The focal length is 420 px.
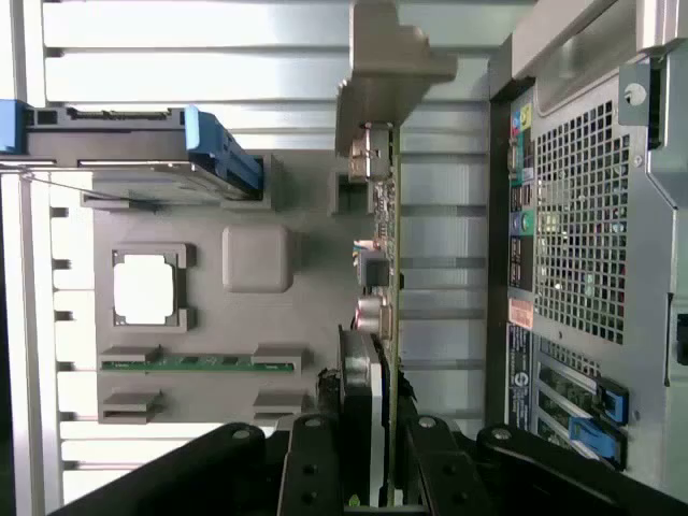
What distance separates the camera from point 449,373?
0.834 ft

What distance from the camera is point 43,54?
9.69 inches

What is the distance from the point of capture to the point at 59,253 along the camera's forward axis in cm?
24.1

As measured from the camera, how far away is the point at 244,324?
0.245 metres

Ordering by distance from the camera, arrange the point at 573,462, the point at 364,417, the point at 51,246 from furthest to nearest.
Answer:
1. the point at 51,246
2. the point at 364,417
3. the point at 573,462

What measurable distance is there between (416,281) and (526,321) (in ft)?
0.217

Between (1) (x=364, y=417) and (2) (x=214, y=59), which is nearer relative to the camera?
(1) (x=364, y=417)

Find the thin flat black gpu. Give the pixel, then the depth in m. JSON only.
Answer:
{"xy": [360, 376], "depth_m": 0.127}

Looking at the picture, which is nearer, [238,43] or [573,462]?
[573,462]

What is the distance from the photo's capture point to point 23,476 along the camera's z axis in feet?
0.827

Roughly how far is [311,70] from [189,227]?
115 mm

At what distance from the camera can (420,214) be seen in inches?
9.83

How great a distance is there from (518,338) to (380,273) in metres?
0.145

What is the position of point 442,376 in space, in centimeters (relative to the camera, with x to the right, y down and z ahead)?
(6.0, 6.8, 25.4)

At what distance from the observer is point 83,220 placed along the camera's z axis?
0.241 meters

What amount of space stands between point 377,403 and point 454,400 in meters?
0.153

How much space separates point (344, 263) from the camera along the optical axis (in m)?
0.245

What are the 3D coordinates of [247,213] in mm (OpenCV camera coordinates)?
(-54, -28, 241)
